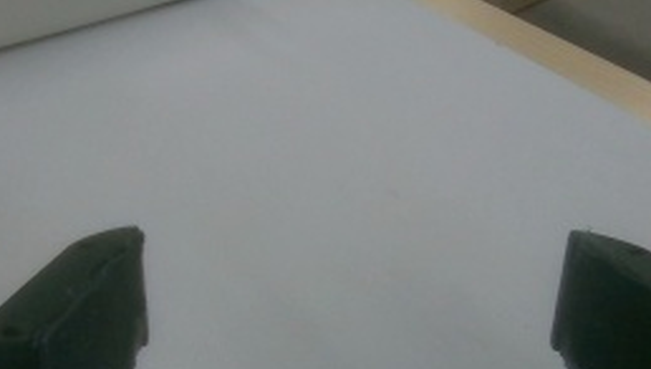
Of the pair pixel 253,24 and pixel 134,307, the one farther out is pixel 253,24.
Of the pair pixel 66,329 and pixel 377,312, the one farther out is pixel 377,312.
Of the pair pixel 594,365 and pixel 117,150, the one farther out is pixel 117,150.
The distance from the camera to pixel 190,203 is 26.4 cm.
